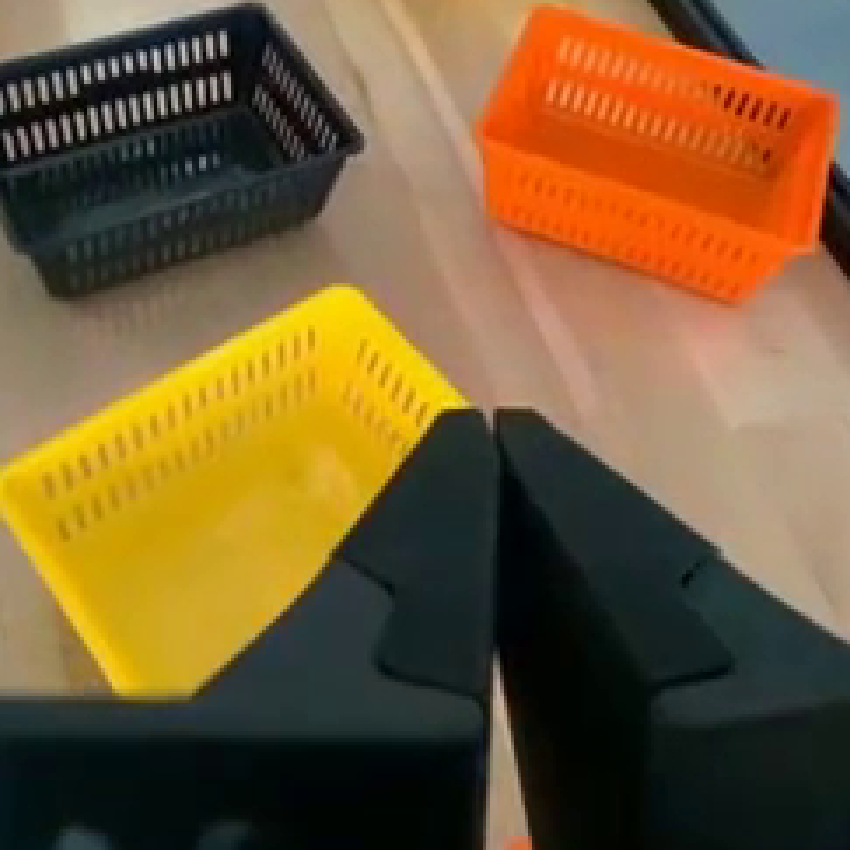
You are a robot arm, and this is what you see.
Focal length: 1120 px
### Which horizontal direction does the orange basket located at (655,148) take toward the black basket located at (166,138) in this image, right or left?
left

### Is the width of the orange basket located at (655,148) under 400 millimeters? (Y/N)
Y

